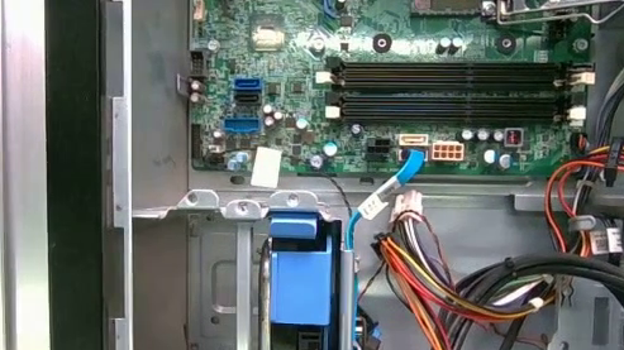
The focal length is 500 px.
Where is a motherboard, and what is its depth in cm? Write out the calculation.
Position in the image: (353, 44)
Endpoints: (191, 42), (591, 42)
Span in pixels = 591 - 191 = 400 px
Actual span ≈ 24.9 cm
Depth = focal length × actual span / span in pixels = 500 × 24.9 / 400 = 31.1 cm
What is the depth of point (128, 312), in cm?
17.8
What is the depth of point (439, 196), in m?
0.326
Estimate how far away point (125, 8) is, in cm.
17.1
